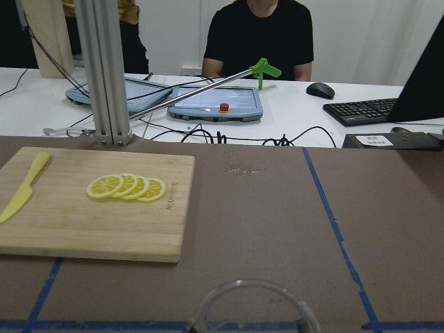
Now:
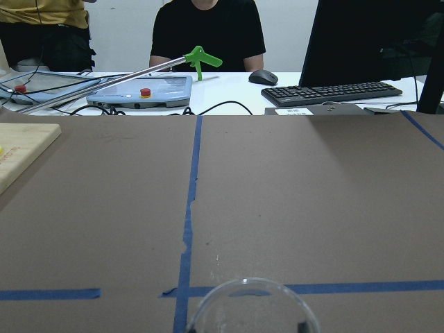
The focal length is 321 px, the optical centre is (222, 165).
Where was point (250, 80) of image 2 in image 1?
[307, 92]
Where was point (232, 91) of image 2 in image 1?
[295, 104]
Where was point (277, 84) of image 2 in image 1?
[335, 99]
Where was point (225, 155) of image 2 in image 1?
[346, 194]
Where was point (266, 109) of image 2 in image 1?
[347, 136]
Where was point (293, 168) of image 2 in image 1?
[409, 210]
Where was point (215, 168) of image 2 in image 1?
[345, 208]
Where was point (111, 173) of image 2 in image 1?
[261, 210]
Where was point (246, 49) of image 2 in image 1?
[298, 57]
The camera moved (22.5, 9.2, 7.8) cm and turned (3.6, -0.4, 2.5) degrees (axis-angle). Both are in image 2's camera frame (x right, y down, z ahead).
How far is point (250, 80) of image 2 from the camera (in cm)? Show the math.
In image 1: (307, 92)
Lens distortion: small
Without the rotation = (307, 92) rotated by (-3.6, 0.4, -2.5) degrees = (306, 109)
Parallax in x = 306 - 250 = 56 px
Pixels from centre = 306 - 222 = 84 px
Depth = (focal length * move right - pixels from centre * move ahead) / parallax = (321 * 22.5 - 84 * 7.8) / 56 = (7222.5 - 655.2) / 56 = 6567.3 / 56 = 117.3 cm
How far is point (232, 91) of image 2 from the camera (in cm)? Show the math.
In image 1: (295, 104)
Lens distortion: small
Without the rotation = (295, 104) rotated by (-3.6, 0.4, -2.5) degrees = (294, 121)
Parallax in x = 294 - 232 = 62 px
Pixels from centre = 294 - 222 = 72 px
Depth = (focal length * move right - pixels from centre * move ahead) / parallax = (321 * 22.5 - 72 * 7.8) / 62 = (7222.5 - 561.6) / 62 = 6660.9 / 62 = 107.4 cm
